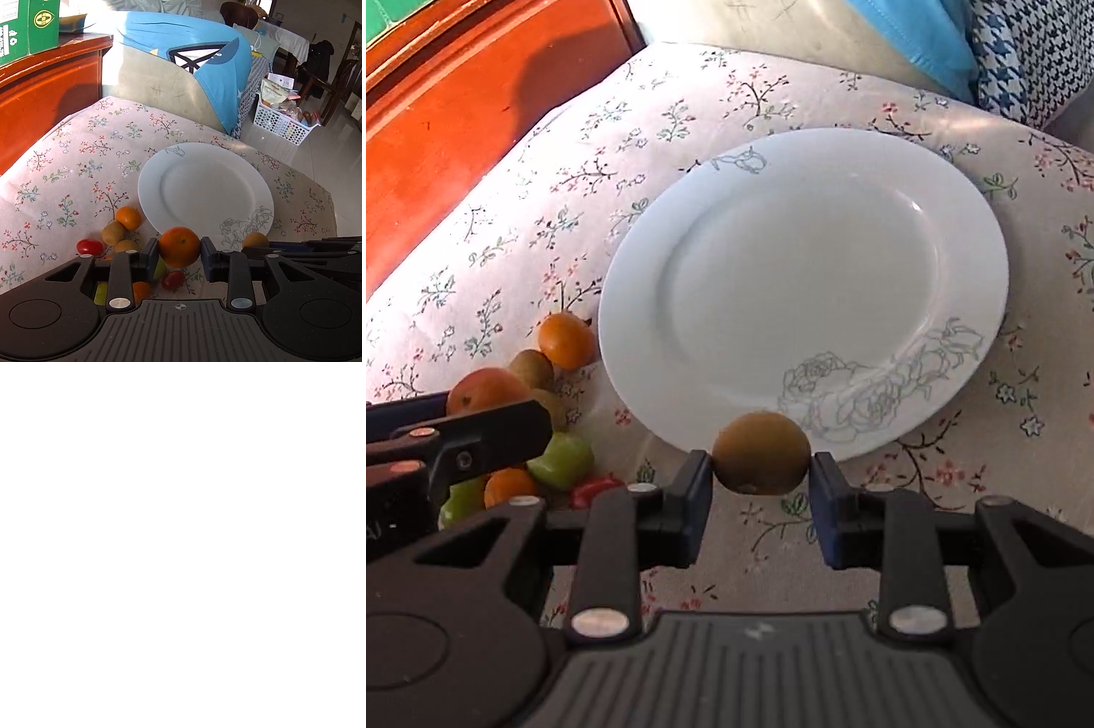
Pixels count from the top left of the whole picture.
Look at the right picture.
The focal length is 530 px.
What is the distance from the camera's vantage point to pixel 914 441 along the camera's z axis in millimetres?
208

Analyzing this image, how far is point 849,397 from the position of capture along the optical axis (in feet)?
0.70

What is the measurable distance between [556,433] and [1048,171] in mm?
289

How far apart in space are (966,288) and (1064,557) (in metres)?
0.17

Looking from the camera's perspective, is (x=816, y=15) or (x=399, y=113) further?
(x=399, y=113)

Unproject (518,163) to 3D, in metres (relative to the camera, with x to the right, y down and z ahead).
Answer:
(-0.181, -0.167, 0.411)

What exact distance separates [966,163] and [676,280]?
0.575 ft

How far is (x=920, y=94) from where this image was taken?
29.9cm

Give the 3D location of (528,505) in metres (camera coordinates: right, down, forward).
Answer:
(-0.035, 0.025, 0.088)

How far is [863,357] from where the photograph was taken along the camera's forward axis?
22.6 cm

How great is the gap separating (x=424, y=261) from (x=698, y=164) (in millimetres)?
241

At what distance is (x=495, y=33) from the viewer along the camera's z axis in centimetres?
36.1

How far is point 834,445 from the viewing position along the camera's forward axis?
0.662ft

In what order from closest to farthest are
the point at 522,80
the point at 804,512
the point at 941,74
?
the point at 804,512 < the point at 941,74 < the point at 522,80

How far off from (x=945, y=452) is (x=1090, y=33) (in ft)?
2.17

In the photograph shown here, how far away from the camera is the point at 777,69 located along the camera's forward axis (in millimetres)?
357

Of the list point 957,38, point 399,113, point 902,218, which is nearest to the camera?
point 902,218

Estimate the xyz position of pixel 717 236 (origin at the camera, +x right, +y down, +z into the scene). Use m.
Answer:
(-0.007, -0.069, 0.289)

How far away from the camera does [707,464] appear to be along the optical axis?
133 millimetres

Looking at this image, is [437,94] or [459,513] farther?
[437,94]

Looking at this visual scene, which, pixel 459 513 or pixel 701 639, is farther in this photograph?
pixel 459 513

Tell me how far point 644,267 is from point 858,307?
0.385ft

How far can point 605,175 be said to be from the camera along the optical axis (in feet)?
1.20
